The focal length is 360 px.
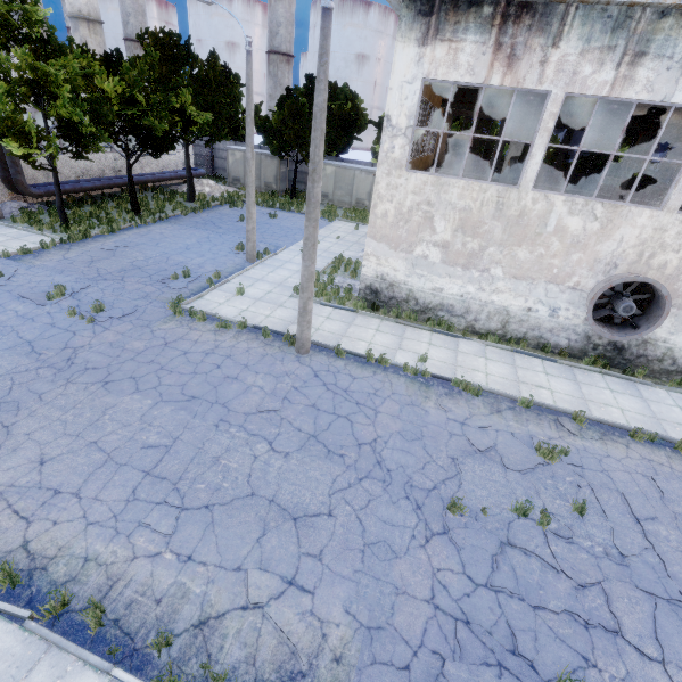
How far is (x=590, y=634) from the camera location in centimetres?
587

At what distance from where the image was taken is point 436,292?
14098mm

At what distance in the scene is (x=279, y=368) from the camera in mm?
11005

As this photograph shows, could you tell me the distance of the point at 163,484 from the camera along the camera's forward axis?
7.26 metres

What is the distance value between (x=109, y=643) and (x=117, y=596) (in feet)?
2.02

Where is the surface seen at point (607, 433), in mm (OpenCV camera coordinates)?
(7419, 2557, 10172)

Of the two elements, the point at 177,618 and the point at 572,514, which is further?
the point at 572,514

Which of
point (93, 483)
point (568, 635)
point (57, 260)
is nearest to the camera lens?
point (568, 635)

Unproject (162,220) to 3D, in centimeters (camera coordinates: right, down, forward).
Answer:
(-1125, -762, 2286)

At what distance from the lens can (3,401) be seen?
8.63 metres

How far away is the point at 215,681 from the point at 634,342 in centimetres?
1497

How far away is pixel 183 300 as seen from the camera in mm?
13753

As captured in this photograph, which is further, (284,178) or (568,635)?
(284,178)

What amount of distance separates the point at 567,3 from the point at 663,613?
13841mm

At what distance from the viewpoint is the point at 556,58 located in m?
10.0

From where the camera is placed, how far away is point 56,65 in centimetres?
1617

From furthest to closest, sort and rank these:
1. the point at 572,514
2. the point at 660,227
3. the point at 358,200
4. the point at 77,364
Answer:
the point at 358,200
the point at 660,227
the point at 77,364
the point at 572,514

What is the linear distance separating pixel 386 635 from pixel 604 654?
339 cm

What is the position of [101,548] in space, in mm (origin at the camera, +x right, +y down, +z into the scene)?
(-3999, 3462, 6123)

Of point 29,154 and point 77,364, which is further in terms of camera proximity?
point 29,154

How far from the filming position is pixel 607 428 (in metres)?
10.3

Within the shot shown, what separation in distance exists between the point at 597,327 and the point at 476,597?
9995mm

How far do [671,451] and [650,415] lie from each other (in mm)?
1601
